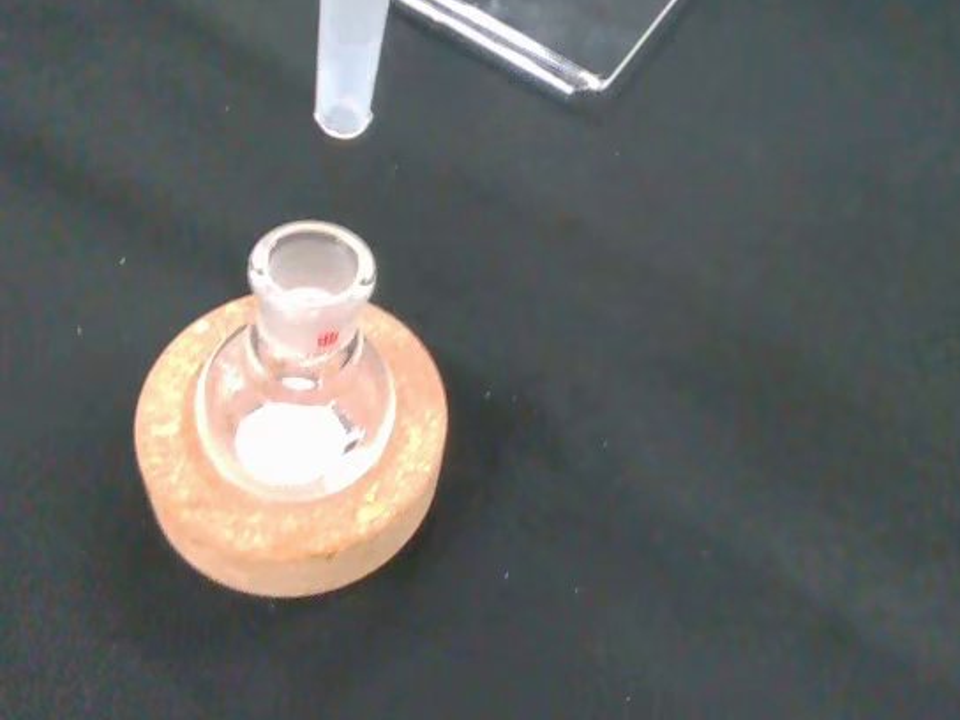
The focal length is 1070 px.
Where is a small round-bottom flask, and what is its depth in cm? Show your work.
Pixel: (295, 397)
Edges: (200, 376), (376, 350)
Size in pixels = √((376 - 200)² + (376 - 350)²) = 178 px
True size ≈ 4.4 cm
Distance = focal length × true size / size in pixels = 1070 × 4.4 / 178 = 26.4 cm
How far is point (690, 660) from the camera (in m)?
0.302
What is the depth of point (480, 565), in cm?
30.4
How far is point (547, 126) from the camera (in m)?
0.400
